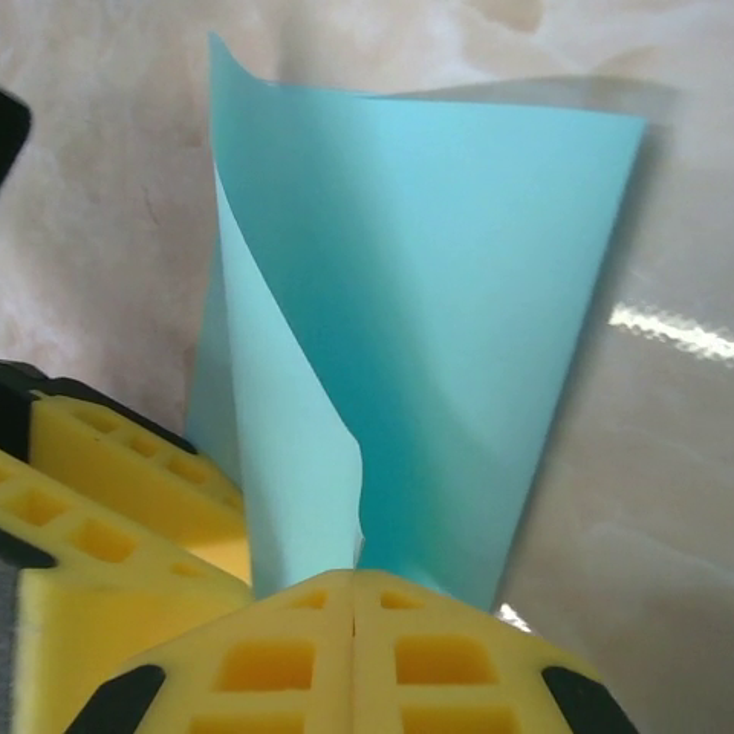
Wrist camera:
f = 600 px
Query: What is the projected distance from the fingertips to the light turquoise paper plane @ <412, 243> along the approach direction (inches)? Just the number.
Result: 1.3
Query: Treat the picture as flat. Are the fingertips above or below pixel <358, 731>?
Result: above
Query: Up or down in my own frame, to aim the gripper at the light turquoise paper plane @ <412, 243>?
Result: up
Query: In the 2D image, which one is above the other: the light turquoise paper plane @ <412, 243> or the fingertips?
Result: the light turquoise paper plane @ <412, 243>
